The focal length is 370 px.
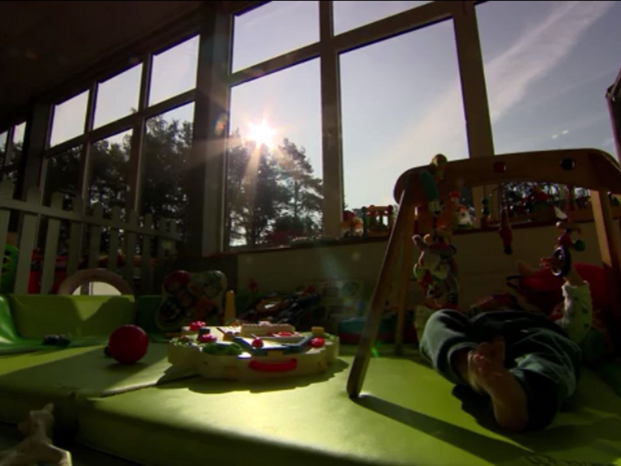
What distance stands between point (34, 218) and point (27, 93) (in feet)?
9.94

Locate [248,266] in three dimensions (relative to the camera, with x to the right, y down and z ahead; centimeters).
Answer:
(-35, 19, 205)

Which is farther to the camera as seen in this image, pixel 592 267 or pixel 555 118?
pixel 555 118

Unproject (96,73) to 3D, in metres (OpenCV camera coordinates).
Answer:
(-2.12, -1.58, 3.63)

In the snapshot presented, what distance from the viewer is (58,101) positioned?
3.96 metres

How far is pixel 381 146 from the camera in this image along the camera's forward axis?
2.07 m

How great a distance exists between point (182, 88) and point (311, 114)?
1.25 metres

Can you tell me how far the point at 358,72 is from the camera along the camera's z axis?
2256 mm

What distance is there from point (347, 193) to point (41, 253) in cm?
190

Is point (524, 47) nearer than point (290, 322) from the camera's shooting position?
No

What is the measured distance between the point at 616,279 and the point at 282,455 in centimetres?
88

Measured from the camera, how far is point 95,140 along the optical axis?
341cm

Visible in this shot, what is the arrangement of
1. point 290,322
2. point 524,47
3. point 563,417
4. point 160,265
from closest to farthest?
point 563,417, point 290,322, point 524,47, point 160,265

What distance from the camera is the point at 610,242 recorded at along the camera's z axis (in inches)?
33.4

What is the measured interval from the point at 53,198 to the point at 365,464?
6.64ft

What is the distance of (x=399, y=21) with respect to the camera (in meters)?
2.13

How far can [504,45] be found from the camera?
1866 mm

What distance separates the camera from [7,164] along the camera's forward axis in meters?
4.13

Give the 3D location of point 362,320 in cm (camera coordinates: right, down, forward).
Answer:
(20, 33, 137)

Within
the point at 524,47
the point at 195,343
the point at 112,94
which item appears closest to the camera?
the point at 195,343

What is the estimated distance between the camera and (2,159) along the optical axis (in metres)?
4.20

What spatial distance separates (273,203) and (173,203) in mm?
862

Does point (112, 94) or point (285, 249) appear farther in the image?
point (112, 94)
